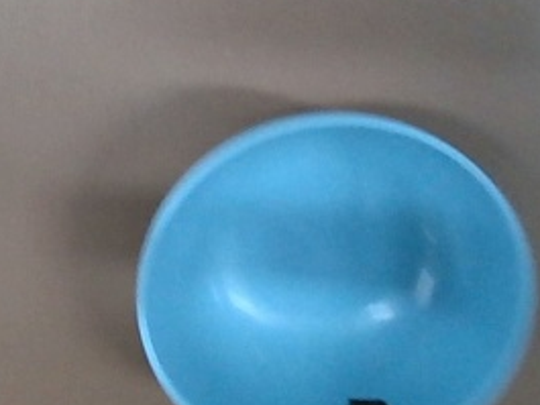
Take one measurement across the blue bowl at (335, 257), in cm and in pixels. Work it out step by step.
Physical size ~ 13.8 cm
Opposite edges: (143, 336), (526, 245)
Size in the image = sqrt((526 - 143)**2 + (336 - 245)**2) = 394 px
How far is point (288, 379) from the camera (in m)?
0.32
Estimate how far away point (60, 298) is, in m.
0.34
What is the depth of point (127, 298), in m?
0.34
